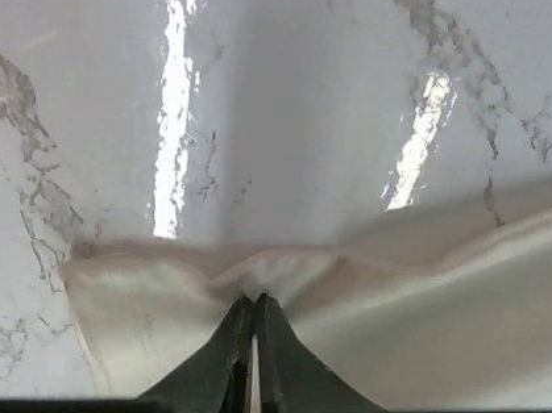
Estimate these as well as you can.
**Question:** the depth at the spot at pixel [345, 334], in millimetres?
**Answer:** 155 millimetres

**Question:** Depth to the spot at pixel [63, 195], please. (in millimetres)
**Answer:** 135 millimetres

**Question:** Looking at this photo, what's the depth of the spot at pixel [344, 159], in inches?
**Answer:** 5.1 inches

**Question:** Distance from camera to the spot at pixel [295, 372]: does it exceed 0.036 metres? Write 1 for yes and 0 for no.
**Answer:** 1

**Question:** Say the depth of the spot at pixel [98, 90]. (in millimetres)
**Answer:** 122 millimetres

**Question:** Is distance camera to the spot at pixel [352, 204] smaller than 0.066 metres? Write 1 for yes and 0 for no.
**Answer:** 0

